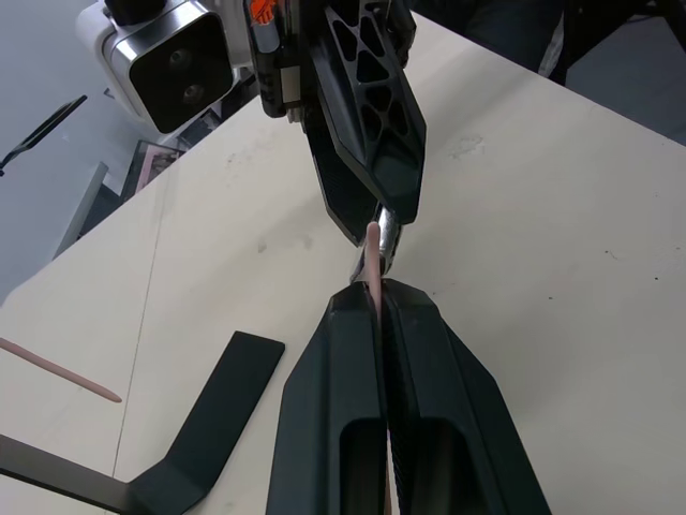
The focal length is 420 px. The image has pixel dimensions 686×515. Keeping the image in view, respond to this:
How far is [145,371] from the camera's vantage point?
14.42 inches

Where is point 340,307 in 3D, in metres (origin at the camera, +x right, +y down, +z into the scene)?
(0.000, 0.009, 0.078)

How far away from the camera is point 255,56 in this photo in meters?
0.158

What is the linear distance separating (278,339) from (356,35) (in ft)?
0.697

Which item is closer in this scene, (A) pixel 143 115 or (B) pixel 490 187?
(A) pixel 143 115

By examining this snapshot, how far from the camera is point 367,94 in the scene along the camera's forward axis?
0.389ft

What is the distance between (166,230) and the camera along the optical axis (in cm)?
54.3

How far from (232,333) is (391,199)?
245 mm

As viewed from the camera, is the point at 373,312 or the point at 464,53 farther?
the point at 464,53

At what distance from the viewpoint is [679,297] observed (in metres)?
0.160

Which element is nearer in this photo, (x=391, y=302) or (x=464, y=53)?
(x=391, y=302)

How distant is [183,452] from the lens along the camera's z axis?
268 millimetres

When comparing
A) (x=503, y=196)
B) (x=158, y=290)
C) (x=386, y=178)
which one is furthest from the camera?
(x=158, y=290)

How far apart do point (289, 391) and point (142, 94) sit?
0.457 ft

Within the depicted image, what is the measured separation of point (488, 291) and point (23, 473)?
0.244m

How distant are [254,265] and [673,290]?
11.16 inches

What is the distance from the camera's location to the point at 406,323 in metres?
0.073

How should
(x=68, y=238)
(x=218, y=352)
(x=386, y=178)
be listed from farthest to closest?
(x=68, y=238)
(x=218, y=352)
(x=386, y=178)

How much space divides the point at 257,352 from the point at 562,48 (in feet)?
2.730

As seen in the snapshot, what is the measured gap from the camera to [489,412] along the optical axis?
63 mm

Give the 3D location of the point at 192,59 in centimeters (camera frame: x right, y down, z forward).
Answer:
(-5.7, -7.6, 16.0)

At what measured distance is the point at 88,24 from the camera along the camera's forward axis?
15.4 centimetres

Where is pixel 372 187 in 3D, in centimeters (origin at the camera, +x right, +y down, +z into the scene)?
(0.8, -1.9, 11.5)
